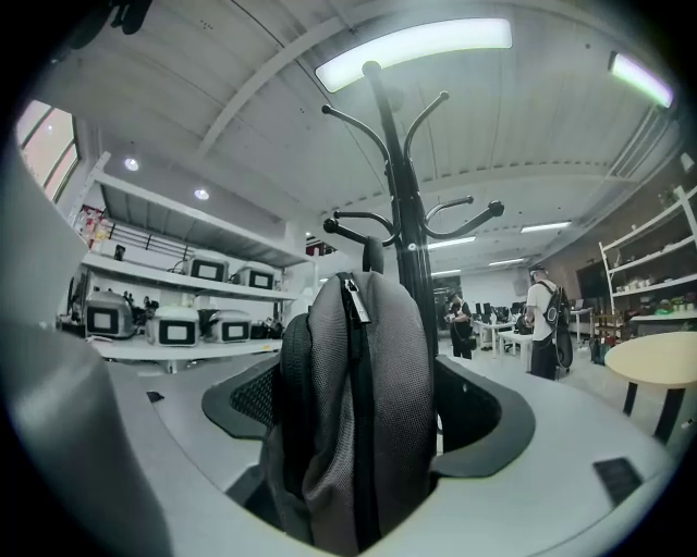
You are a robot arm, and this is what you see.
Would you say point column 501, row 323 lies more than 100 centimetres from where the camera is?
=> yes
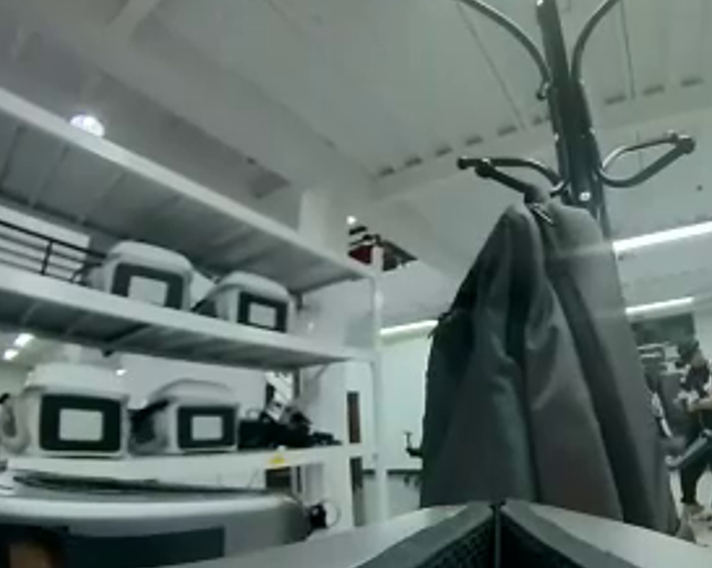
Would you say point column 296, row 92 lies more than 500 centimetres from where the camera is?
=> no
